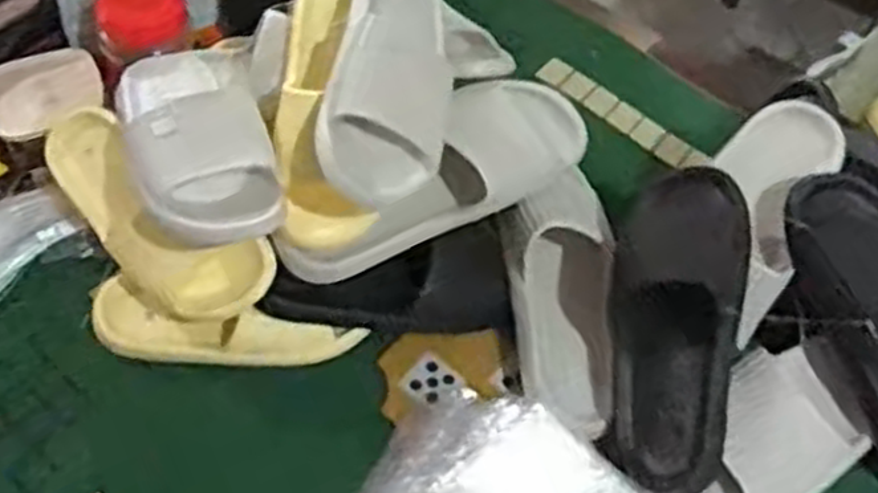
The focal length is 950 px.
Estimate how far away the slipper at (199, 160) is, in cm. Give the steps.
Edge pixels: (178, 52), (220, 245)
Actual size parallel to the image plane: about 16.9 cm
Size in the image = sqrt((220 - 178)^2 + (245 - 52)^2) = 198 px
Distance from the camera = focal length * actual size / size in the image = 950 * 16.9 / 198 = 81.1 cm
